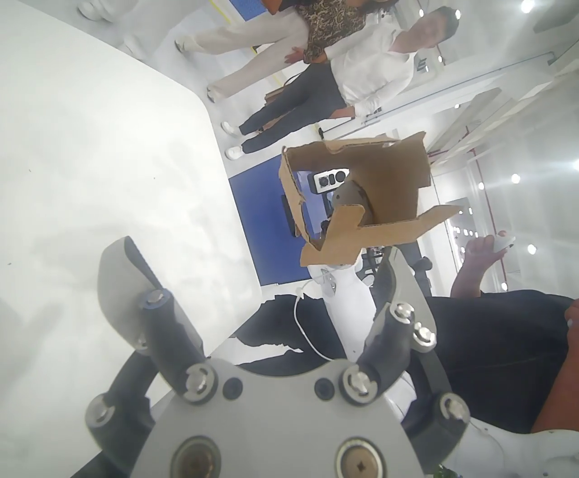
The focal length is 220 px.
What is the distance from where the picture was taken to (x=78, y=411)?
0.215m

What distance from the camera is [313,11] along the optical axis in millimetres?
1211

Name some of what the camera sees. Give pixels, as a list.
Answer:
- carton (384, 181)

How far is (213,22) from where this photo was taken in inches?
92.75

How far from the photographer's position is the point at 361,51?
4.350ft

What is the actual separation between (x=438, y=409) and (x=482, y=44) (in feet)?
20.710

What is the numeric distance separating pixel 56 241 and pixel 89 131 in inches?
7.00

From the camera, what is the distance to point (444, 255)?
214.47 inches

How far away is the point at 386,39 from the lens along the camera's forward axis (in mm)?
1256

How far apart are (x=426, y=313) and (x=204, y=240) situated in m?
0.438

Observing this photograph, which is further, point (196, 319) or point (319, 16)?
point (319, 16)

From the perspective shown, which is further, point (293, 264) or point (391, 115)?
point (391, 115)

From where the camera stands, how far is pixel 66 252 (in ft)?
0.811

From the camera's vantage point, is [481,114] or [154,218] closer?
[154,218]

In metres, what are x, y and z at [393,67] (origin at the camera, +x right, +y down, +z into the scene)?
(0.726, -1.107, 1.326)

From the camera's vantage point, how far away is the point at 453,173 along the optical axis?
584.2 cm

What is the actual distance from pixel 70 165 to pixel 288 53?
1704 mm

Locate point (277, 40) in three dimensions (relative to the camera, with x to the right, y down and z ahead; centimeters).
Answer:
(-2.8, -135.8, 141.2)
